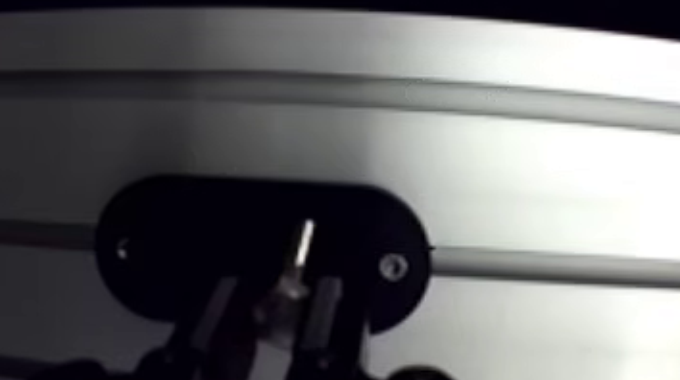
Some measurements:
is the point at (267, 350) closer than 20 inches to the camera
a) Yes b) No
a

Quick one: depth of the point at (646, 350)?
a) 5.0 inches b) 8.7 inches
b

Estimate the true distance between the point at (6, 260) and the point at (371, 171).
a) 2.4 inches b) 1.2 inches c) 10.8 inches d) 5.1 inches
d

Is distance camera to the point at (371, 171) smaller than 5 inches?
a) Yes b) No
b

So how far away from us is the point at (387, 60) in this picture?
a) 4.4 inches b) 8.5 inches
b

